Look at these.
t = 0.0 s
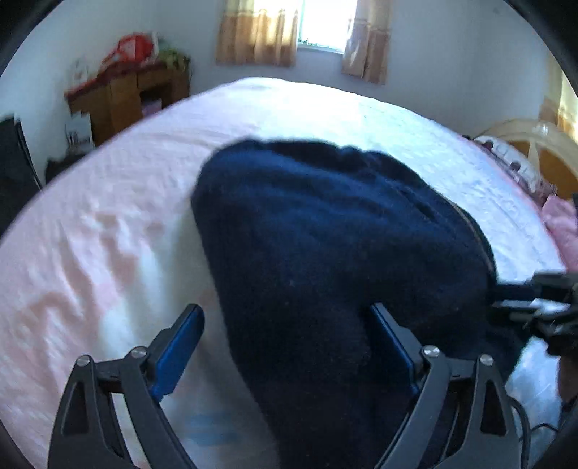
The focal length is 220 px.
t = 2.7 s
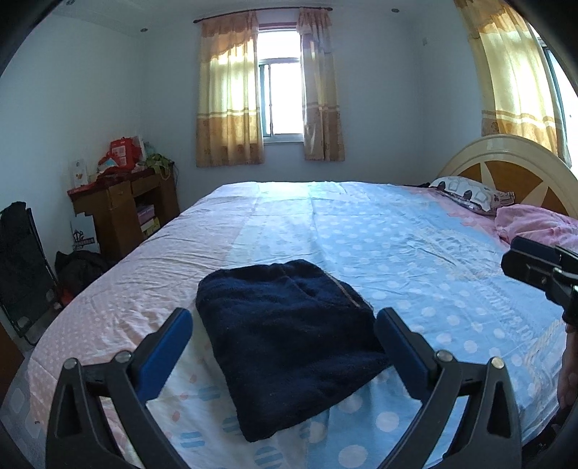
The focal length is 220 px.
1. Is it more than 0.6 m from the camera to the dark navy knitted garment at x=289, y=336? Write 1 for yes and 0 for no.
0
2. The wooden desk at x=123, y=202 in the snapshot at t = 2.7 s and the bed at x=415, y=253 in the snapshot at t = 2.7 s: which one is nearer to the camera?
the bed
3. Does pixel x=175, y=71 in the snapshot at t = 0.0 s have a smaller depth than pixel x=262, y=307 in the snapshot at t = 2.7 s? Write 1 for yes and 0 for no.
0
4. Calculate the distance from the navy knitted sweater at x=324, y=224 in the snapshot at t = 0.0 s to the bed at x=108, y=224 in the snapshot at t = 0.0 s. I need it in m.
0.199 m
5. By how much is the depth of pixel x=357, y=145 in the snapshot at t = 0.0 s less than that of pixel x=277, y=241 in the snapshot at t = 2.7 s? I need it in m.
0.261 m
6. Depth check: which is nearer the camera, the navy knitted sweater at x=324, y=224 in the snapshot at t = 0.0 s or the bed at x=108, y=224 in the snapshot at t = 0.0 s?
the navy knitted sweater
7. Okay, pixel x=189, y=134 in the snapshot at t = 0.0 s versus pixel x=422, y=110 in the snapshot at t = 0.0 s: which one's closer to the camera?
pixel x=189, y=134 in the snapshot at t = 0.0 s
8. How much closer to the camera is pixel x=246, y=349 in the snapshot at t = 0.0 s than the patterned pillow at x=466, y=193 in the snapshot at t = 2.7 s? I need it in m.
0.819 m
